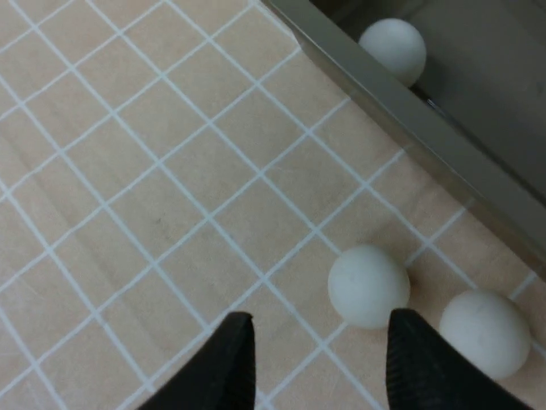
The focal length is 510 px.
The point at 311,311 sits 27.1 cm from the camera.
The camera sees the point at 514,87 at a depth of 30.5 cm.
Of the two, the point at 58,115 and the point at 462,307, the farther is the point at 58,115.
The point at 258,52 lies at roughly 34.0 cm from the camera.
